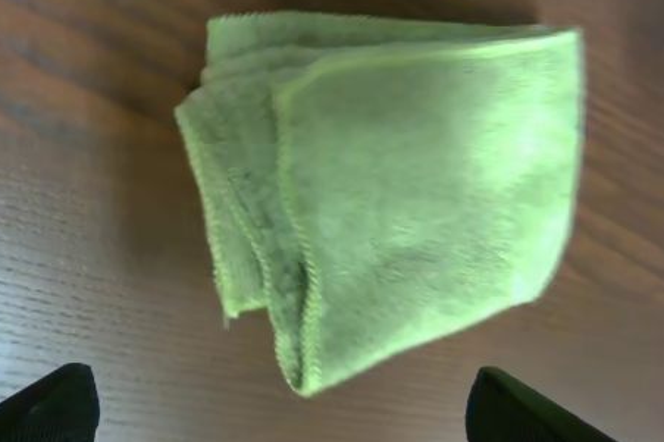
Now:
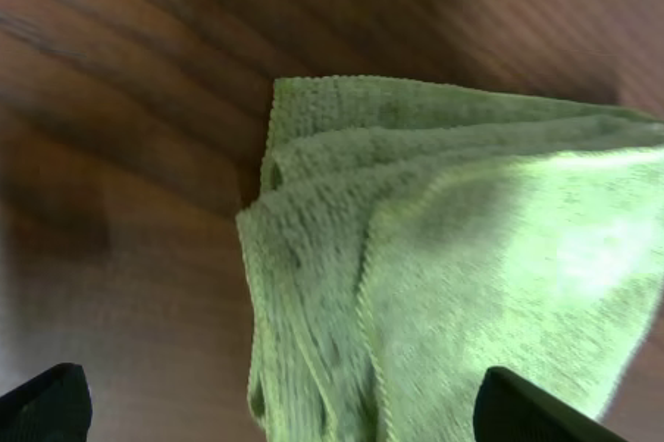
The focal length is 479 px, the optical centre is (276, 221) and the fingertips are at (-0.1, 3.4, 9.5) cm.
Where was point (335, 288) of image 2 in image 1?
[257, 165]
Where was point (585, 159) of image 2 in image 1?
[455, 49]
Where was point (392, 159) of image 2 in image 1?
[298, 65]
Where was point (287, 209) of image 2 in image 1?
[205, 98]
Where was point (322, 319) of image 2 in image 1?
[248, 188]
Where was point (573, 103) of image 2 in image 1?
[485, 26]
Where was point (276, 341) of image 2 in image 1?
[216, 210]
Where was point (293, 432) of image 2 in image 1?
[237, 286]
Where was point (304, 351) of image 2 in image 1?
[236, 214]
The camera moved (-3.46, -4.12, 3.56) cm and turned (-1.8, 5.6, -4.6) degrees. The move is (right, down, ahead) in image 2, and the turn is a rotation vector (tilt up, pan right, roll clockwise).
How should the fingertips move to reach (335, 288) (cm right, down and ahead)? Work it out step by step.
Same point in image 1: (257, 165)
Lens distortion: small
Without the rotation = (257, 165) rotated by (1.8, -5.6, 4.6) degrees = (215, 146)
Parallax in y = 146 - 288 = -142 px
Pixels from centre = 146 - 221 = -75 px
Depth = (focal length * move down - pixels from centre * move ahead) / parallax = (479 * (-4.12) - (-75) * 3.56) / (-142) = (-1973.48 - (-267)) / (-142) = -1706.48 / (-142) = 12.0 cm
Right of the camera = (x - centre x) * depth / focal length = (335 - 276) * 12.0 / 479 = 1.5 cm
Down from the camera = (y - centre y) * depth / focal length = (288 - 221) * 12.0 / 479 = 1.7 cm
Offset = (right, down, depth) - fingertips = (1.5, 1.7, 12.0) - (-0.1, 3.4, 9.5) = (1.6, -1.7, 2.5) cm
Would the fingertips close on that exact spot? no
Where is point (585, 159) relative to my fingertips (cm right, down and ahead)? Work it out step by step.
Same point in image 1: (455, 49)
Lens distortion: small
Without the rotation = (455, 49) rotated by (1.8, -5.6, 4.6) degrees = (418, 51)
Parallax in x = 418 - 585 = -167 px
Pixels from centre = 418 - 276 = 142 px
Depth = (focal length * move right - pixels from centre * move ahead) / parallax = (479 * (-3.46) - 142 * 3.56) / (-167) = (-1657.34 - 505.52) / (-167) = -2162.86 / (-167) = 13.0 cm
Right of the camera = (x - centre x) * depth / focal length = (585 - 276) * 13.0 / 479 = 8.4 cm
Down from the camera = (y - centre y) * depth / focal length = (159 - 221) * 13.0 / 479 = -1.7 cm
Offset = (right, down, depth) - fingertips = (8.4, -1.7, 13.0) - (-0.1, 3.4, 9.5) = (8.5, -5.1, 3.5) cm
Would the fingertips close on that exact spot? no
